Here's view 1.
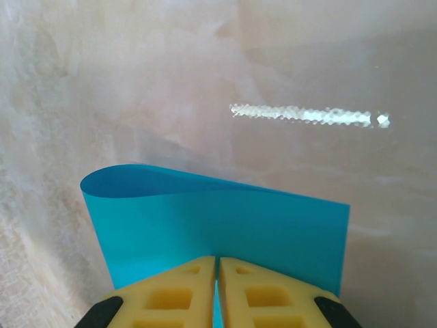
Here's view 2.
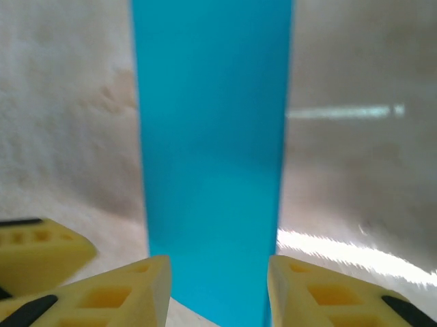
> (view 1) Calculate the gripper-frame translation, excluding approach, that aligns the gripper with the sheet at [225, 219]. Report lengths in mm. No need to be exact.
2 millimeters to the right, then 21 millimeters up
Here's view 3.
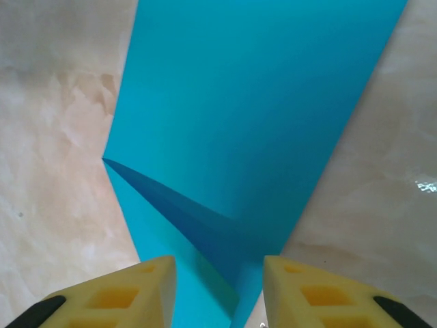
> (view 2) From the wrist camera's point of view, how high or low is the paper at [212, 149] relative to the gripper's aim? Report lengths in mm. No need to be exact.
19 millimeters up
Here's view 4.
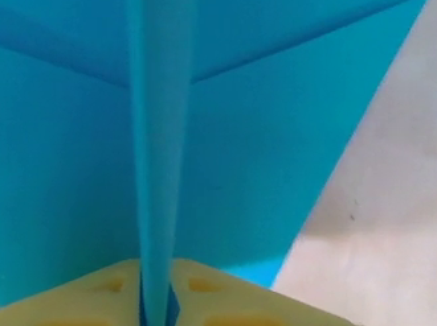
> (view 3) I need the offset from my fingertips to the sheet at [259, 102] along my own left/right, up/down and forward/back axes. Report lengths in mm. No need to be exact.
16 millimeters to the right, then 49 millimeters up, then 37 millimeters forward
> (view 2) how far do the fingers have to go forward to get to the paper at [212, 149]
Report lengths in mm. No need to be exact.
61 millimeters
